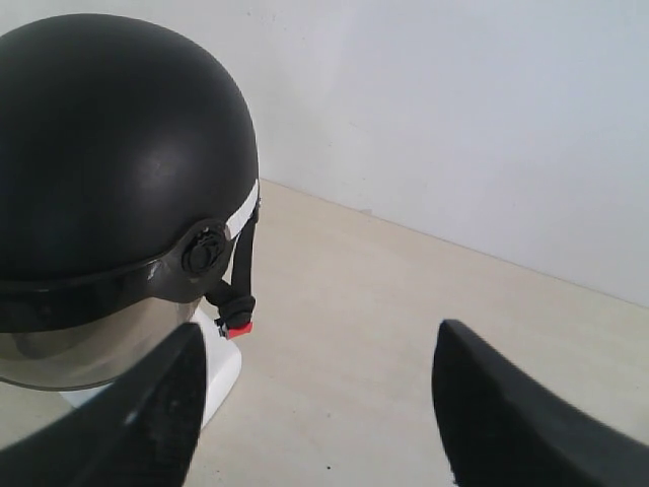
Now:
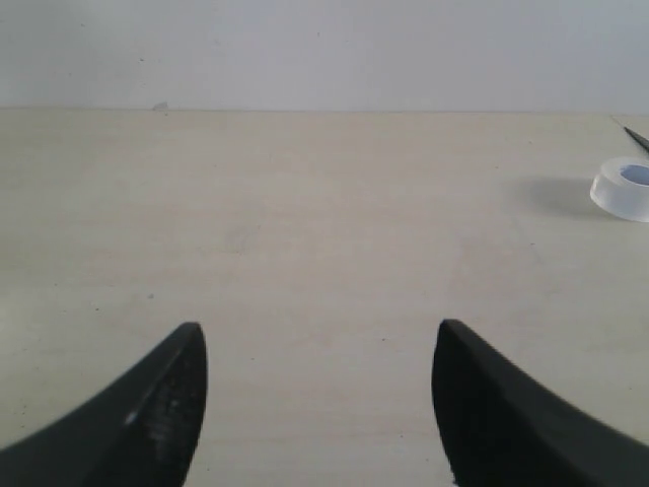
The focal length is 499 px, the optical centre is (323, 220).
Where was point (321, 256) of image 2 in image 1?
hidden
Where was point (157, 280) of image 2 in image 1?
[334, 401]
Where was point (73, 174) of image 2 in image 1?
[295, 268]
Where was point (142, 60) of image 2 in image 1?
[364, 179]
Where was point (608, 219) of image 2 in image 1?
out of view
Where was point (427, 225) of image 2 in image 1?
hidden
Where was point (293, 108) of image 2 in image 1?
[472, 246]
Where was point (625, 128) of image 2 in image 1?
out of view
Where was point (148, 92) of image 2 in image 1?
[361, 199]
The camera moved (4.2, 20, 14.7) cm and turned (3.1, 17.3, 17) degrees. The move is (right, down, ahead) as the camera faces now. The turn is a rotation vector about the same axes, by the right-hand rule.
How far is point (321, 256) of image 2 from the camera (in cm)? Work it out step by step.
In image 1: hidden, so can't triangulate
Estimated depth ≈ 41.7 cm
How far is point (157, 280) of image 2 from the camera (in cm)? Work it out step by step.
In image 1: (334, 401)
Lens distortion: small
With the camera's turn undone = (334, 401) rotated by (-3.1, -17.3, -17) degrees = (241, 448)
Shift in y = 448 - 280 = 168 px
Pixels from centre = 448 - 220 = 228 px
Depth = (focal length · move down - pixels from centre · move ahead) / shift = (499 · 20 - 228 · 14.7) / 168 = (9980 - 3351.6) / 168 = 6628.4 / 168 = 39.5 cm
